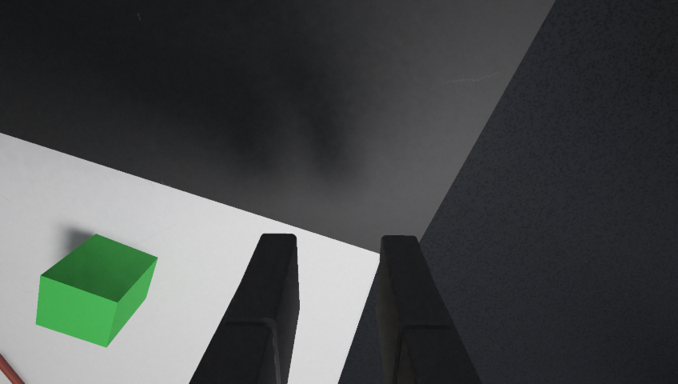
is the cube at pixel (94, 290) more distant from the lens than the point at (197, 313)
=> no
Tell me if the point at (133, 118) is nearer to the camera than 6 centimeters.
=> no
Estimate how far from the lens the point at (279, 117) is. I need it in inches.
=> 4.9 inches
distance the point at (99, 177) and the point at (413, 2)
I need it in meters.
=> 0.145 meters
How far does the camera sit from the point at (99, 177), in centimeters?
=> 13.8 centimeters
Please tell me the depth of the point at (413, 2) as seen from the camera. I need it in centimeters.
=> 10.6 centimeters
